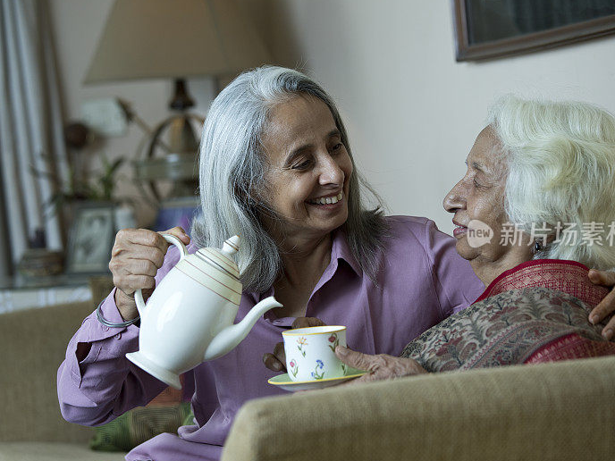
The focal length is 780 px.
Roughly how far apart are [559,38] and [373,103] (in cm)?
64

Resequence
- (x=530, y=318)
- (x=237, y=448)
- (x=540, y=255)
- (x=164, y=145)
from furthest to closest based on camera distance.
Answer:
(x=164, y=145) → (x=540, y=255) → (x=530, y=318) → (x=237, y=448)

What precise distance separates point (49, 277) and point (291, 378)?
6.39 ft

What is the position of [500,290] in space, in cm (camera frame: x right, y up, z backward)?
(28, -9, -113)

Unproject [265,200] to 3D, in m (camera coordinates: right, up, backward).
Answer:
(-0.07, 0.05, -1.36)

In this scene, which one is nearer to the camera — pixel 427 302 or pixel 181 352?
pixel 181 352

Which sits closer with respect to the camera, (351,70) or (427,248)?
(427,248)

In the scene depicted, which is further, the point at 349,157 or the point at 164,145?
the point at 164,145

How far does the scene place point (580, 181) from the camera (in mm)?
1123

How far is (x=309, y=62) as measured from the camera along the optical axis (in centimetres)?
243

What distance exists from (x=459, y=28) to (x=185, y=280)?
1060 millimetres

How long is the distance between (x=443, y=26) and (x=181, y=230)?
0.99m

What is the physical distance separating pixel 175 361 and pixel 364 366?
25 cm

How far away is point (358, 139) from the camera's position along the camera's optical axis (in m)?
2.15

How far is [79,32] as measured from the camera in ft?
10.7

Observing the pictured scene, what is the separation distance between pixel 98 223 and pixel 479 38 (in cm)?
158

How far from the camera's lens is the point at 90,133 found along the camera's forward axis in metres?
3.22

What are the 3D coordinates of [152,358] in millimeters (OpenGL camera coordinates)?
(-202, -167, -1010)

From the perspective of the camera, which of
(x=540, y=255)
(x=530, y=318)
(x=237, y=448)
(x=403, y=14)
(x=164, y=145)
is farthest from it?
(x=164, y=145)

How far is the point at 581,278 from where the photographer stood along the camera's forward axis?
1064mm

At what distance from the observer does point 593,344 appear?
0.96 meters

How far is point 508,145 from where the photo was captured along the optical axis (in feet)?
3.84

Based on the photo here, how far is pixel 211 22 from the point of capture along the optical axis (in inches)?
98.4
